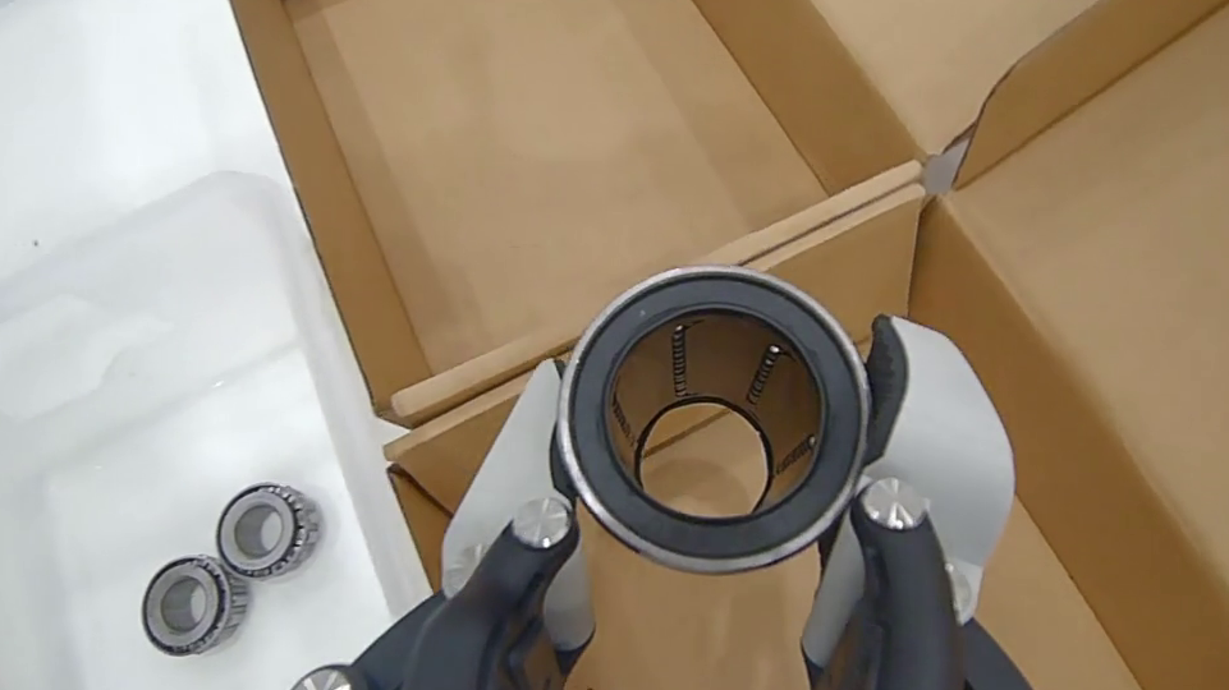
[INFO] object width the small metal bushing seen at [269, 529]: 4cm
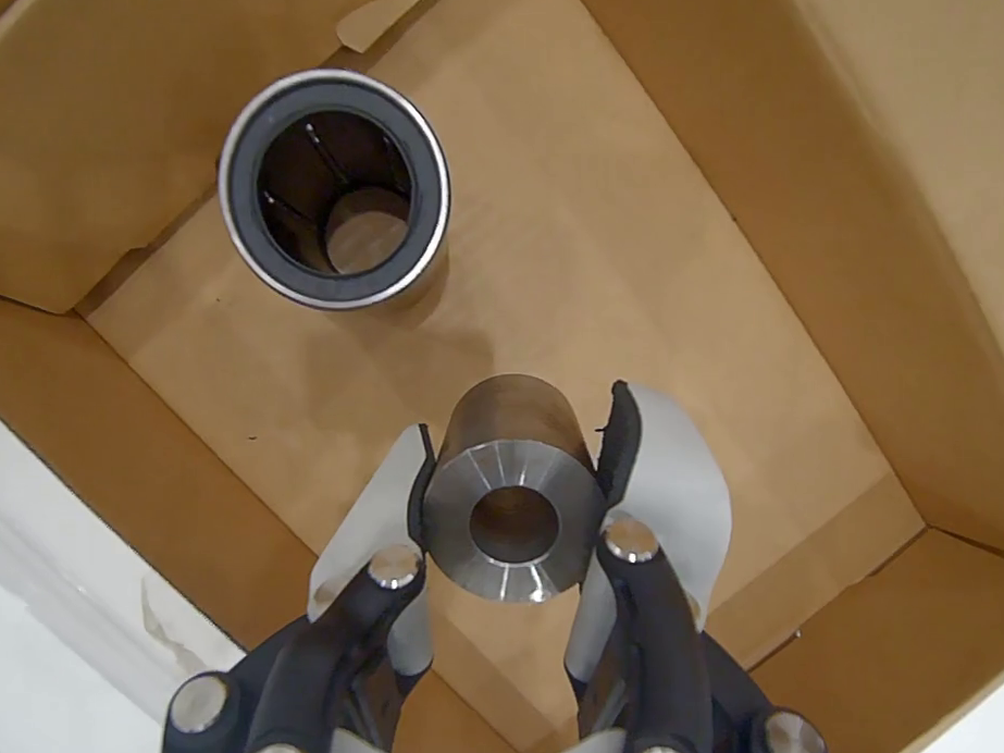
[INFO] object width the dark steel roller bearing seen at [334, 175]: 5cm
